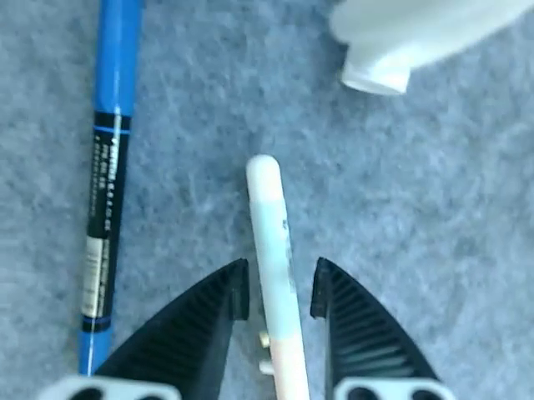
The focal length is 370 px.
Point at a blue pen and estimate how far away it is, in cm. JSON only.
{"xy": [107, 167], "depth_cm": 11.8}
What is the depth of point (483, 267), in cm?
14.1
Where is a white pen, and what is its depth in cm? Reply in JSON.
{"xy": [274, 250], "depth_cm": 12.4}
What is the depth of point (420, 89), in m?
0.129
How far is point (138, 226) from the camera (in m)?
0.133
